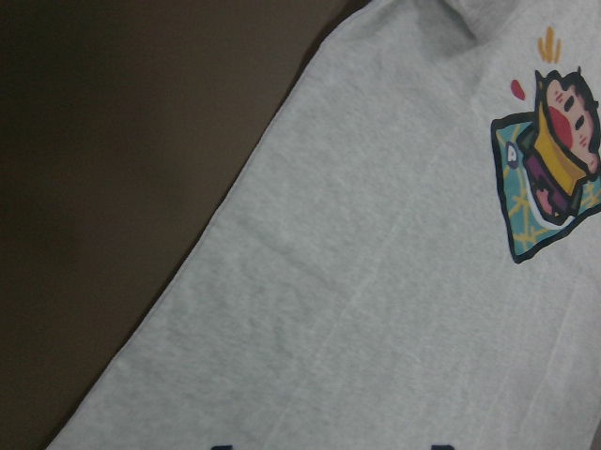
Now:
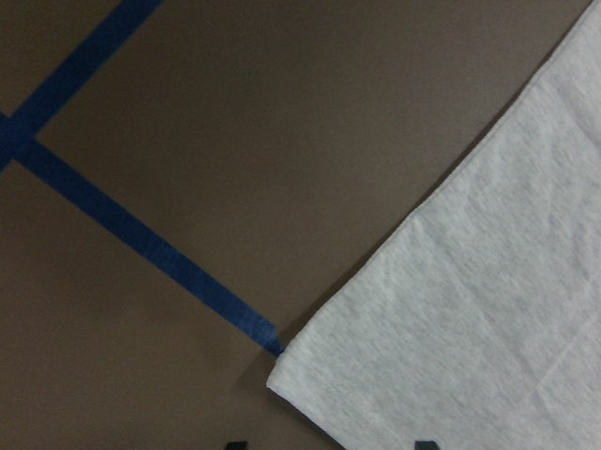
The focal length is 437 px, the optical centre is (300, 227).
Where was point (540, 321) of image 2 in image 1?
[254, 402]
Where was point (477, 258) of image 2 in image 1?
[186, 373]
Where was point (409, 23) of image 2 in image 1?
[79, 202]
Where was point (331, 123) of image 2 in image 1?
[15, 308]
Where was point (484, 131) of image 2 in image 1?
[174, 271]
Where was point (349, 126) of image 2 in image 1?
[34, 305]
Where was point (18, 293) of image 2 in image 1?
out of view
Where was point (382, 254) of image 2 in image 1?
[91, 400]
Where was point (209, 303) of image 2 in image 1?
out of view
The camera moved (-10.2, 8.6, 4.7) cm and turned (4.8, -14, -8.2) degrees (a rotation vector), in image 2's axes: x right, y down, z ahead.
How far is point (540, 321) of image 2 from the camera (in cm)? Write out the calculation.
In image 1: (254, 402)
Lens distortion: small
Without the rotation = (254, 402) rotated by (-4.8, 14, 8.2) degrees = (333, 444)
Shift in x = 333 − 540 = -207 px
Pixels from centre = 333 − 300 = 33 px
Depth = (focal length × move right − pixels from centre × move ahead) / shift = (437 × (-10.2) − 33 × 4.7) / (-207) = (-4457.4 − 155.1) / (-207) = -4612.5 / (-207) = 22.3 cm
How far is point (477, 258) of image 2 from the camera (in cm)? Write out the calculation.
In image 1: (186, 373)
Lens distortion: small
Without the rotation = (186, 373) rotated by (-4.8, 14, 8.2) degrees = (271, 398)
Shift in x = 271 − 477 = -206 px
Pixels from centre = 271 − 300 = -29 px
Depth = (focal length × move right − pixels from centre × move ahead) / shift = (437 × (-10.2) − (-29) × 4.7) / (-206) = (-4457.4 − (-136.3)) / (-206) = -4321.1 / (-206) = 21.0 cm
